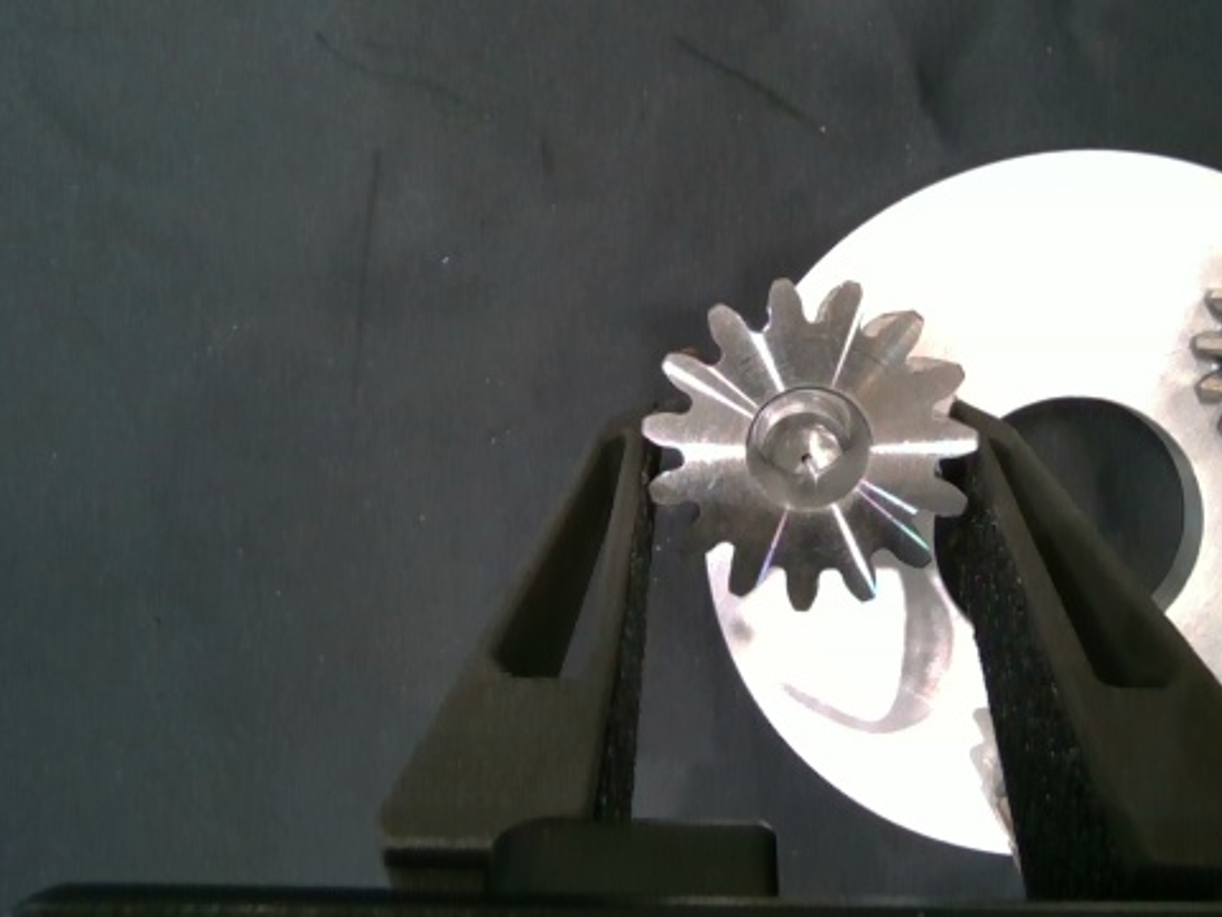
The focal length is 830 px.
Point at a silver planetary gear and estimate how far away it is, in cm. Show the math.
Position in the image: (813, 436)
Edge pixels: (708, 317), (920, 564)
Span in pixels = sqrt((920 - 708)**2 + (564 - 317)**2) = 326 px
Physical span ~ 4.2 cm
Depth = focal length * physical span / span in pixels = 830 * 4.2 / 326 = 10.7 cm
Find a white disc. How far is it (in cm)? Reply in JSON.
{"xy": [1055, 255], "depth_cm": 14.5}
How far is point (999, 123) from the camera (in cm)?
14.9
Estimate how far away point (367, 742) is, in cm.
17.5
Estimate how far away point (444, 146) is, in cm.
15.4
